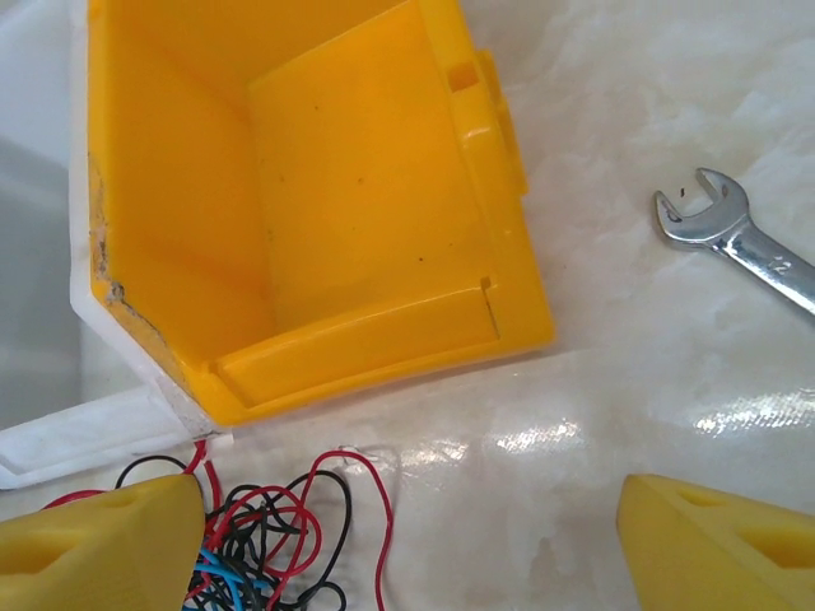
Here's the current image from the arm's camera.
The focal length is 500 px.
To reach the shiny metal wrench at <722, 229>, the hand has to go right.
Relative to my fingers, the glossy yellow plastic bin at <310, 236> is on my left.
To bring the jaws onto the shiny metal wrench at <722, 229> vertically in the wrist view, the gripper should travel 1.1 inches up.
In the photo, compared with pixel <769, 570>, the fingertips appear higher.
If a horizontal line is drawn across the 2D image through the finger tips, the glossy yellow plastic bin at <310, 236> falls above it.
